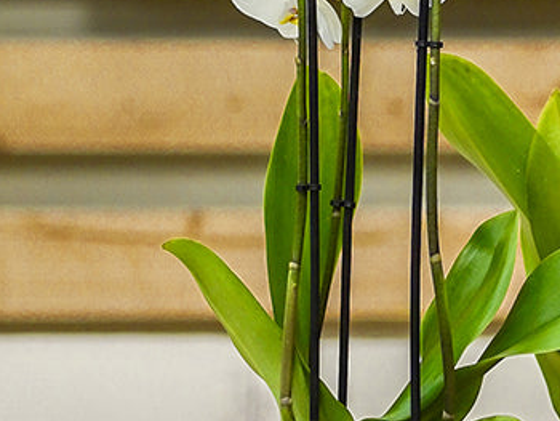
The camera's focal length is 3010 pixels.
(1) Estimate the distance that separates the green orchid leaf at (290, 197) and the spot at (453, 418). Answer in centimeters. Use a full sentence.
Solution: Measured point to point, the green orchid leaf at (290, 197) and the spot at (453, 418) are 18.9 centimeters apart.
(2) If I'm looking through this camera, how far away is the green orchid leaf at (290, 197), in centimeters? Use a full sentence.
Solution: Looking through the camera, the green orchid leaf at (290, 197) is about 207.0 centimeters away.
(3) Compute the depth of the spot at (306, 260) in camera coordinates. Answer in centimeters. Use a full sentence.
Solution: The spot at (306, 260) is at a depth of 202.4 centimeters.
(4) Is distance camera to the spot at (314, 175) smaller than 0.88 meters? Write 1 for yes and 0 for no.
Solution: 0
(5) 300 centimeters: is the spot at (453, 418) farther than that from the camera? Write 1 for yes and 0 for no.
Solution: 0
